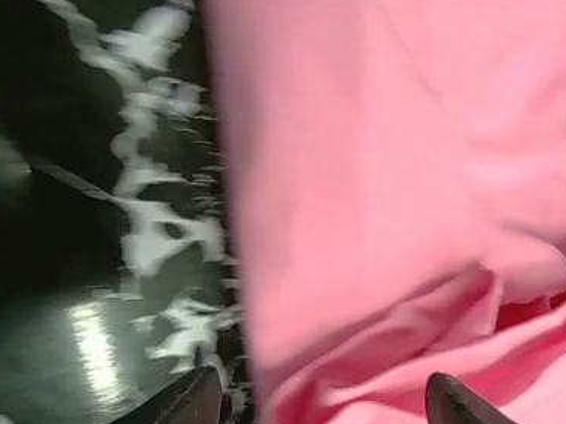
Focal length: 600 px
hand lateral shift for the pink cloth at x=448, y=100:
right by 40 mm
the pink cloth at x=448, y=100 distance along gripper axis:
95 mm
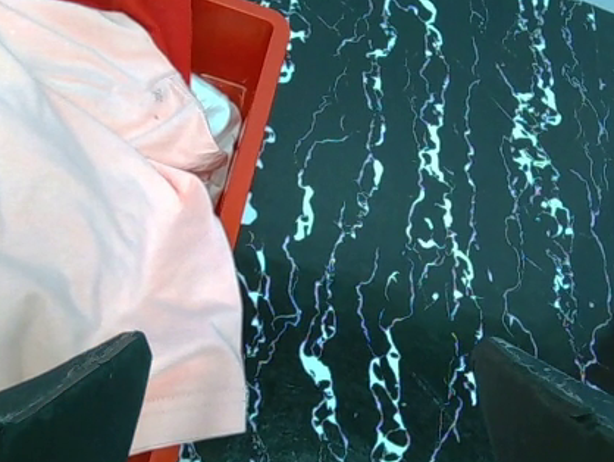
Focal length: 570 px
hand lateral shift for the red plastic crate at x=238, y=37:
left by 62 mm
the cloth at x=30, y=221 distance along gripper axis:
120 mm
